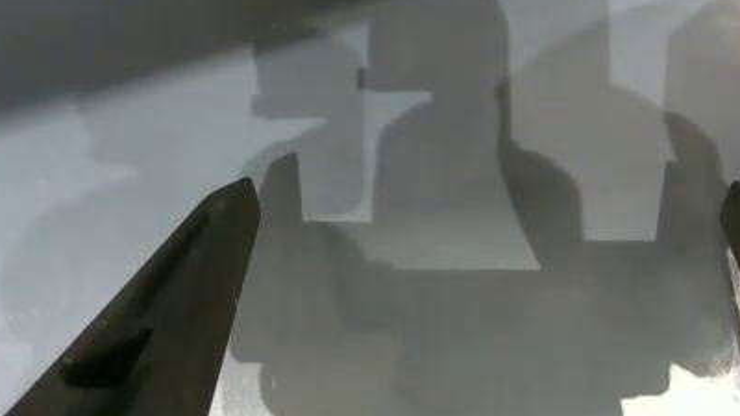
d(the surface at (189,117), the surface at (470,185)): 7.3 cm
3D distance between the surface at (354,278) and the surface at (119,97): 7.6 cm
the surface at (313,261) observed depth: 15.2 cm
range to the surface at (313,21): 16.1 cm
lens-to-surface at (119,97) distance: 16.4 cm
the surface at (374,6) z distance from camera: 16.0 cm
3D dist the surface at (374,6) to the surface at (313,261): 6.7 cm
